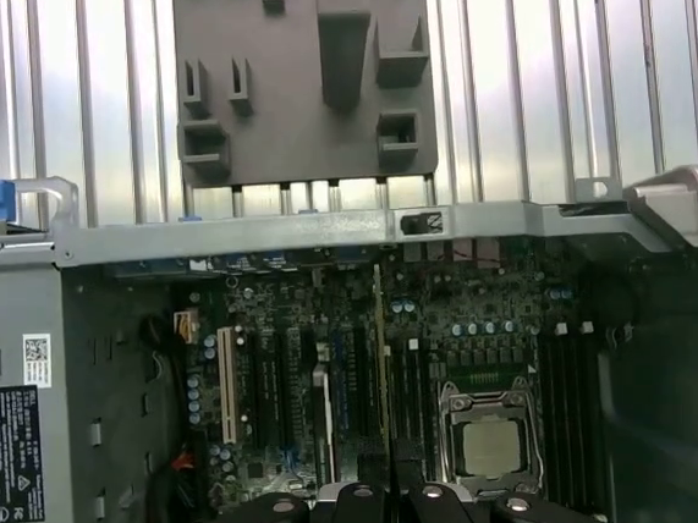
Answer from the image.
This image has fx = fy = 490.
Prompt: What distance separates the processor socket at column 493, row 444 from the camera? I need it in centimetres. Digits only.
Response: 36.4

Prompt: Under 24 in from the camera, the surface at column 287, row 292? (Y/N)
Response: Y

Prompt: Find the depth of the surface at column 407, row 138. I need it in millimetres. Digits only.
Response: 382

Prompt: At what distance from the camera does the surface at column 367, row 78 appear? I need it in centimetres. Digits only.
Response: 40.2

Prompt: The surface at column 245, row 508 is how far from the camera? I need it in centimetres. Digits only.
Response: 10.3

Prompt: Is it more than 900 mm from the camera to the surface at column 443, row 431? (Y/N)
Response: N

